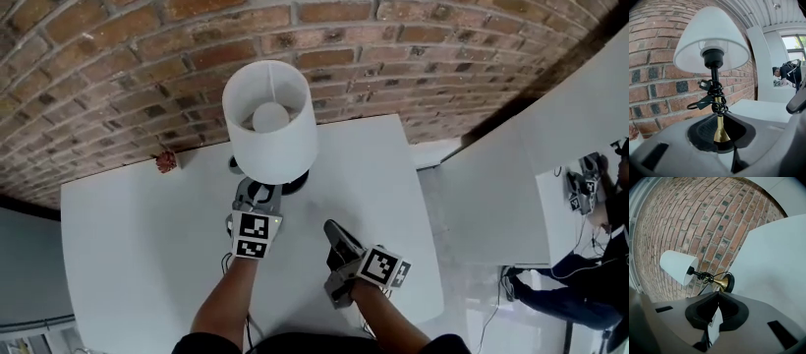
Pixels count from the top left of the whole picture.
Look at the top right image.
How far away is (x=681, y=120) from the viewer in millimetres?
165

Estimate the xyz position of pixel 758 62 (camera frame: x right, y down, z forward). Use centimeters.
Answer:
(64.6, -42.7, 64.8)

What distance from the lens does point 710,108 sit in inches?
9.85

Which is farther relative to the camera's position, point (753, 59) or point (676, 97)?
point (753, 59)

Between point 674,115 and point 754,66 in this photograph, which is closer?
point 674,115

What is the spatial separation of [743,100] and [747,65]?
1.531 feet

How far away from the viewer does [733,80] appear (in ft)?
1.222

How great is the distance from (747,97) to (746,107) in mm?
318

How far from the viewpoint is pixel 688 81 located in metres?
0.187

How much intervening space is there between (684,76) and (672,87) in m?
0.059

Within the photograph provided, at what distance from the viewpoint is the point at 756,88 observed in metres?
0.911

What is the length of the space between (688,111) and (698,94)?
0.260 feet

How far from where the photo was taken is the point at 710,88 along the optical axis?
121 millimetres

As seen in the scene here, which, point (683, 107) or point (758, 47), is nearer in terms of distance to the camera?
point (683, 107)

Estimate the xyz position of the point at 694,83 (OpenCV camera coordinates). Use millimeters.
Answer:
(-93, -18, 200)

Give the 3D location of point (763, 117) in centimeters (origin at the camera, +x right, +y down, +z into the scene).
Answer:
(20.8, 13.4, 16.8)

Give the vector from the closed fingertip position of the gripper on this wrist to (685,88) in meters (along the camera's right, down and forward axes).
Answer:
(-0.134, -0.050, 0.070)

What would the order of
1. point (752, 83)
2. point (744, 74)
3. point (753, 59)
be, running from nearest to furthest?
1. point (744, 74)
2. point (752, 83)
3. point (753, 59)

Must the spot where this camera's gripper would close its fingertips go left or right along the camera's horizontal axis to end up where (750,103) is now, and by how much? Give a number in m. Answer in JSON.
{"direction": "right", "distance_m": 0.224}

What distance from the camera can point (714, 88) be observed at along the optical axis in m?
0.121

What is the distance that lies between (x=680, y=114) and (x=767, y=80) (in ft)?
3.331

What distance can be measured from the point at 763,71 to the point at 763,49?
14.24 inches

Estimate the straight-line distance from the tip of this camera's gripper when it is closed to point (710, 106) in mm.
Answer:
153

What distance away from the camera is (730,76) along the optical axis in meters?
0.349

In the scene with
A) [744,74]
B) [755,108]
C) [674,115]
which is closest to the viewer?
[674,115]

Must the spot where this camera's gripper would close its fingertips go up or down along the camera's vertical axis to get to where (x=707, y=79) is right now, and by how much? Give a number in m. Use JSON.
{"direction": "up", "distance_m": 0.093}

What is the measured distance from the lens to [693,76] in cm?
19.7
